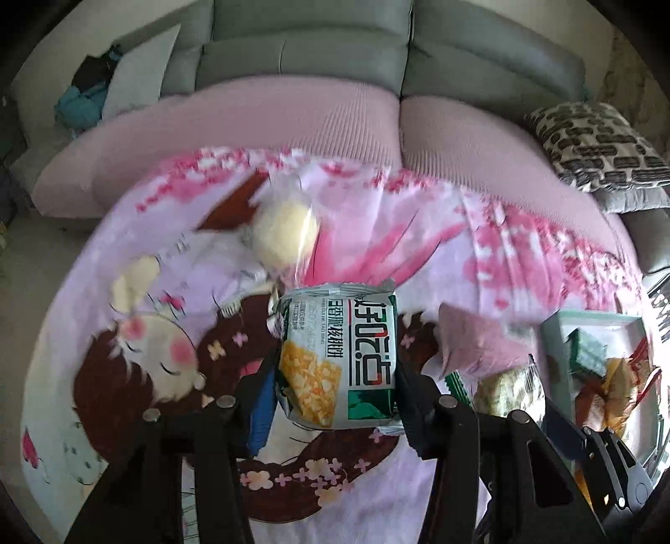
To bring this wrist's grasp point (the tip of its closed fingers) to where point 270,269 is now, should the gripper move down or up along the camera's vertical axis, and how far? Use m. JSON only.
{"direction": "up", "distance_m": 0.050}

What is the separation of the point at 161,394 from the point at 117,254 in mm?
171

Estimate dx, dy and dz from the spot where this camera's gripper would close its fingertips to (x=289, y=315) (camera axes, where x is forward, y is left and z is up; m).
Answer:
(-0.018, 0.019, 0.023)

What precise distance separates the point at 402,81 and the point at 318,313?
906 mm

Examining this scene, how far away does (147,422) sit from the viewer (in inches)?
2.38

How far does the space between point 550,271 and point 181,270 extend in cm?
40.8

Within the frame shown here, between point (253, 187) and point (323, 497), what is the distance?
1.004ft

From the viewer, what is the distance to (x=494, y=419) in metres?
0.07

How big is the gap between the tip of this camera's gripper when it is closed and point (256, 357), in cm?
7.6

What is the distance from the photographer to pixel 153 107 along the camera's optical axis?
1.865 feet

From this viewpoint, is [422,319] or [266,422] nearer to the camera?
[266,422]

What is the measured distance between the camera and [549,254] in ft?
0.83

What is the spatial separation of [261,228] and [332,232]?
81mm

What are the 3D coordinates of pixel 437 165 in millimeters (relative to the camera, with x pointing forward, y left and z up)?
(367, -172, 203)

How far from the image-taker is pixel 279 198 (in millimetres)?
190

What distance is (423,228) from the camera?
0.838ft

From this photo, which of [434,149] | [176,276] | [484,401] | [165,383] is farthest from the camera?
[434,149]

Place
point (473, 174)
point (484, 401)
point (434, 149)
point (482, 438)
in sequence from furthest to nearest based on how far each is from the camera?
point (434, 149) → point (473, 174) → point (484, 401) → point (482, 438)

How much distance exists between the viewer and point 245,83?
57.7 cm

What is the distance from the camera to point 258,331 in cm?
18.8

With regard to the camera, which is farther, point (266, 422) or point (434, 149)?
point (434, 149)

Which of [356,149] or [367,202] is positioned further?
[356,149]

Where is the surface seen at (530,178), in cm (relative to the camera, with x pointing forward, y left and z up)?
(35.3, -37.7, 21.1)

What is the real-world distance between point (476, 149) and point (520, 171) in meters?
0.10

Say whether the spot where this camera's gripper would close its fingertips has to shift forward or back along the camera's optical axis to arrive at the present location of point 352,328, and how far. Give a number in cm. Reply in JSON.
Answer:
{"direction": "back", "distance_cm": 2.2}

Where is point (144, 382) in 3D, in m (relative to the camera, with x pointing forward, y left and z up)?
(0.153, 0.150, -0.075)

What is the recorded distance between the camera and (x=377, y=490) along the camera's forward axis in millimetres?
134
